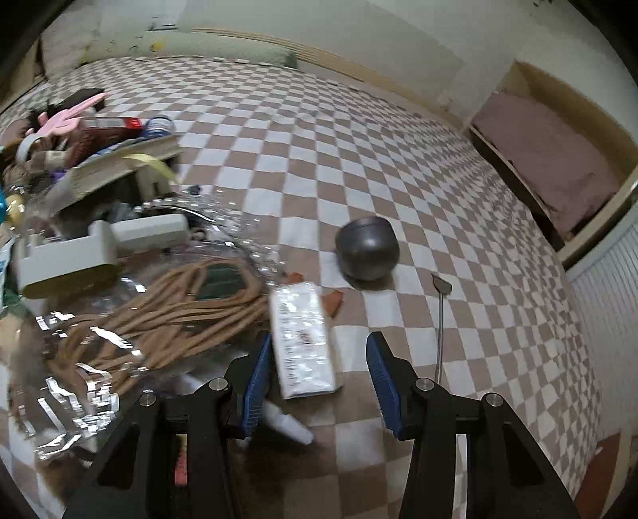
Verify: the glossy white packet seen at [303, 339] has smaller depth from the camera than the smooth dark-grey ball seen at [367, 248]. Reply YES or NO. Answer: YES
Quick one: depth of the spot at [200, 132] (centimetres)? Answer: 27.4
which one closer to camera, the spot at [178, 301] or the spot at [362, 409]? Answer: spot at [178, 301]
